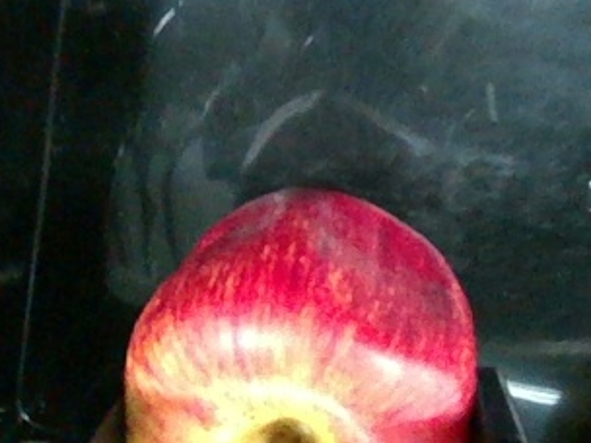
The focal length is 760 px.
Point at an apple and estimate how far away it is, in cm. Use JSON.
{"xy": [302, 379], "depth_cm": 12.6}
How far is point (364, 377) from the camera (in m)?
0.127
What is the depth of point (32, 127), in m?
0.193
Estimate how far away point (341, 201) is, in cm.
16.2
